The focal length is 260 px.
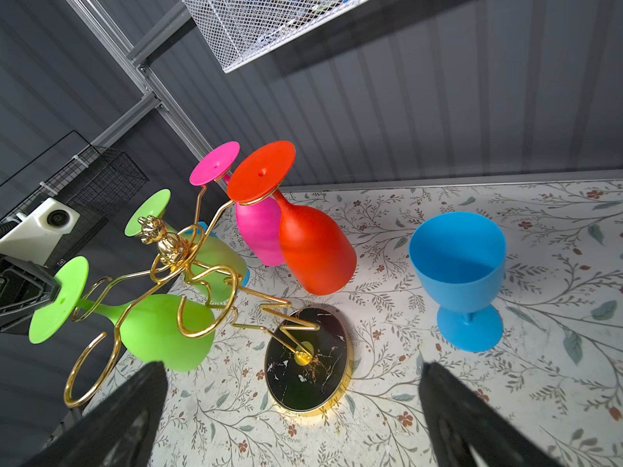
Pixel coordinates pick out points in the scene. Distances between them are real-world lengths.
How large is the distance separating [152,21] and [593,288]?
91.0cm

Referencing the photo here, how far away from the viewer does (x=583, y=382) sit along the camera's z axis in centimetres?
30.0

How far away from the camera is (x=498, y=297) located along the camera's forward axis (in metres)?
0.380

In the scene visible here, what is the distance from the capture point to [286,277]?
0.580 metres

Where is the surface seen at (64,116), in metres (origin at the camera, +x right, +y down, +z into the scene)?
(-0.602, -0.267, 0.586)

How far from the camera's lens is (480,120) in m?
0.458

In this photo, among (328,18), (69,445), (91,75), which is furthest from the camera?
(91,75)

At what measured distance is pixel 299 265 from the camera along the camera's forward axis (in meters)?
0.301

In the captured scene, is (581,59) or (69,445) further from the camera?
(581,59)

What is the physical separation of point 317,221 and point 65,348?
2.524 ft

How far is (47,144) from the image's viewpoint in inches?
22.28

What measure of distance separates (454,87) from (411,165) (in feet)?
0.571

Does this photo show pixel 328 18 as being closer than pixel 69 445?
No

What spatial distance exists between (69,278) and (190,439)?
14.50 inches

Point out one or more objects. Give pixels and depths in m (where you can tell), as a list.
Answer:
- rack [307, 364]: 0.420 m
- blue glass [459, 259]

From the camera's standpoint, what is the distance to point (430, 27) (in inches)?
15.16

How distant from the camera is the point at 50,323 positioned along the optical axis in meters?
0.210

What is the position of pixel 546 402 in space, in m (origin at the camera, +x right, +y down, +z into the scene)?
(0.248, 0.168, 0.301)
